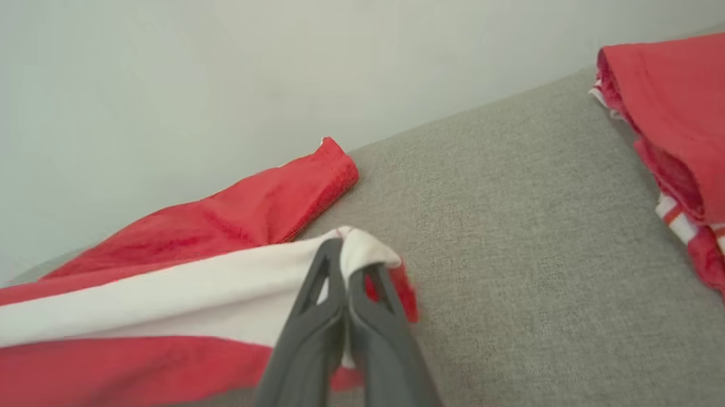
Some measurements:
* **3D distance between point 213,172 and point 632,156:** 555 millimetres
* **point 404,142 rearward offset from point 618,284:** 170 millimetres
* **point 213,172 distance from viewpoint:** 633 millimetres
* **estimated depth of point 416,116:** 539 millimetres
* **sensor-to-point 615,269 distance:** 178 millimetres
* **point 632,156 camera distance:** 225 millimetres
